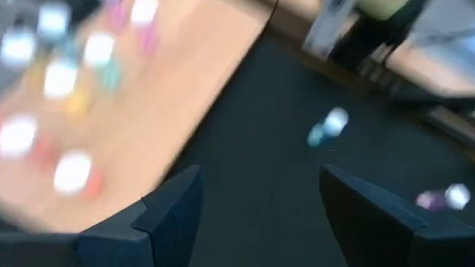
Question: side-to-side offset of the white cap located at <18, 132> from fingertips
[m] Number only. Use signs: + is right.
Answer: -0.199

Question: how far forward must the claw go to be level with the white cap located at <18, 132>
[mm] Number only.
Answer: 114

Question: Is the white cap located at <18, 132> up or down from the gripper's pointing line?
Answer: down

